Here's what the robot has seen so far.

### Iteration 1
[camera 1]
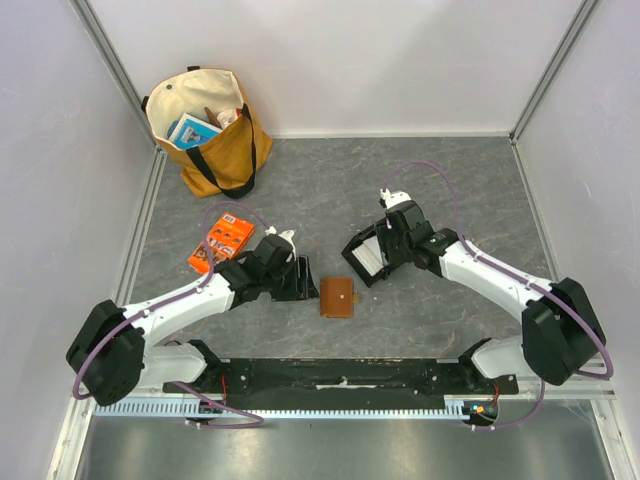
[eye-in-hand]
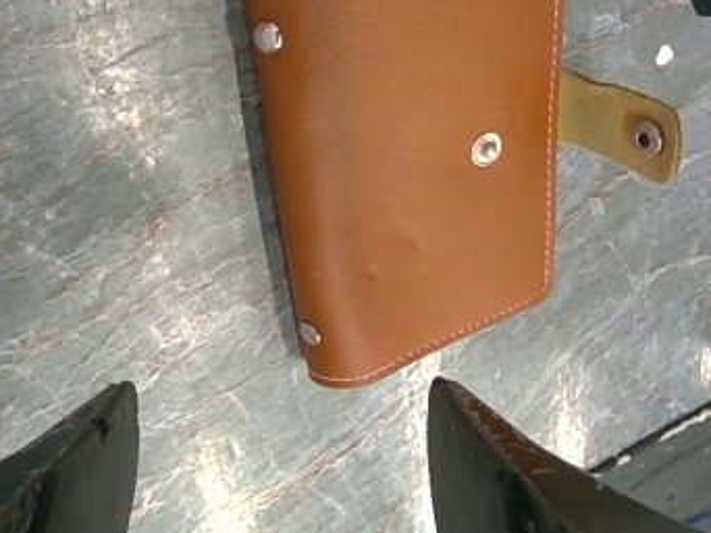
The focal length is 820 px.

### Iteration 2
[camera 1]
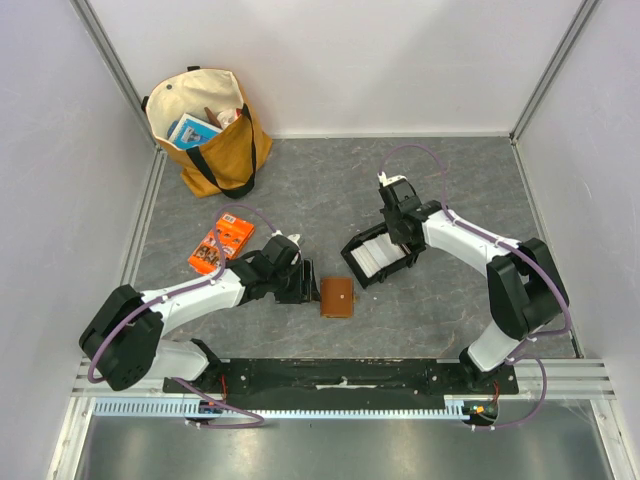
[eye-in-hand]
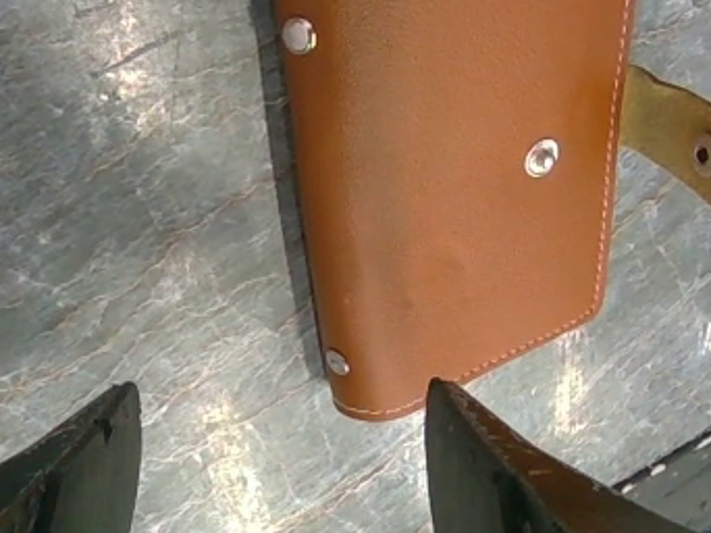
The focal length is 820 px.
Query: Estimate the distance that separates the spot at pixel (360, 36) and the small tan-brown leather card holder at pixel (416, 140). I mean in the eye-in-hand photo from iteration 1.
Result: 3.0 centimetres.
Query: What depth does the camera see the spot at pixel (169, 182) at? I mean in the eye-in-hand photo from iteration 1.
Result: 18.2 centimetres.
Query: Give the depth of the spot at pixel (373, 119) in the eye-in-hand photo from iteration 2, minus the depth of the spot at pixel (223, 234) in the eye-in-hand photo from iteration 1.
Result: -3.8 centimetres.
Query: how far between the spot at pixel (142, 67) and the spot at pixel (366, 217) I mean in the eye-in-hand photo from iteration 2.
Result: 5.2 centimetres.
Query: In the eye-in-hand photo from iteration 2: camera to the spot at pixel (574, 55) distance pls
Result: 17.7 centimetres.
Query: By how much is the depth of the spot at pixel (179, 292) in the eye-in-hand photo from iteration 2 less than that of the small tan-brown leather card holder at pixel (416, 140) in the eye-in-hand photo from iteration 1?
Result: 2.8 centimetres.
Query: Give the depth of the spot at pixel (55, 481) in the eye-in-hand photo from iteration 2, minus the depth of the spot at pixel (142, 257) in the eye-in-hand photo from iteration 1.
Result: -9.1 centimetres.
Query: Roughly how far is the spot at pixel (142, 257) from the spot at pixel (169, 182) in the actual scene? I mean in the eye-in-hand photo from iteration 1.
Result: 1.8 centimetres.
